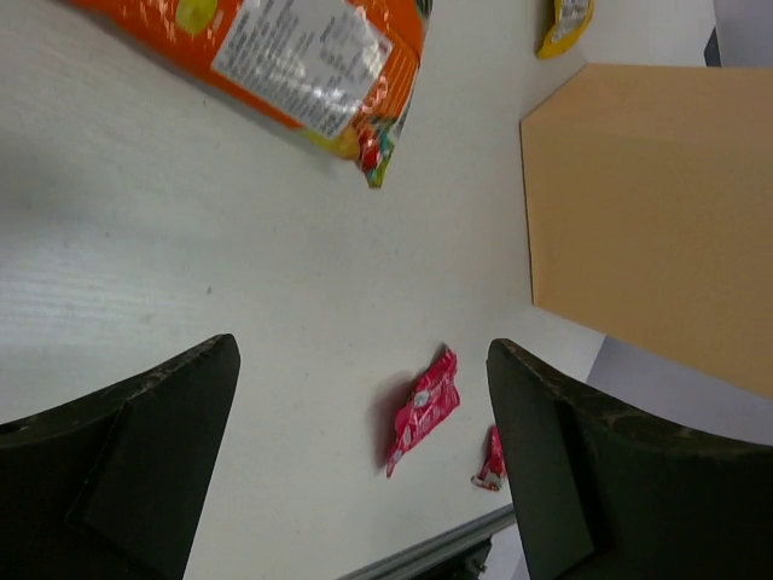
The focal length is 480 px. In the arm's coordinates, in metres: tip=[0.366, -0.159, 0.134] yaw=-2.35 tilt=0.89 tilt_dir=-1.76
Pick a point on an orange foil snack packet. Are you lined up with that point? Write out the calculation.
Orange foil snack packet: at (329, 67)
Going straight down, the gripper lands at: (193, 257)
Offset right in the picture ≈ 0.051 m
Offset up in the picture ≈ 0.080 m
Picture right, in the arm's axes = (cos(yaw), sin(yaw)) = (cos(-2.35), sin(-2.35)) = (-0.703, -0.711)
Picture up, in the arm's axes = (-sin(yaw), cos(yaw)) = (0.711, -0.703)
Move = offset right × picture right + offset up × picture up = 0.051 × (-0.703, -0.711) + 0.080 × (0.711, -0.703) = (0.021, -0.093) m
Target = tip + move = (0.366, -0.159) + (0.021, -0.093) = (0.387, -0.252) m
Length of the move = √(0.021² + (-0.093)²) = 0.095 m
Lined up (within 0.02 m)? 0.095 ≥ 0.02, so no
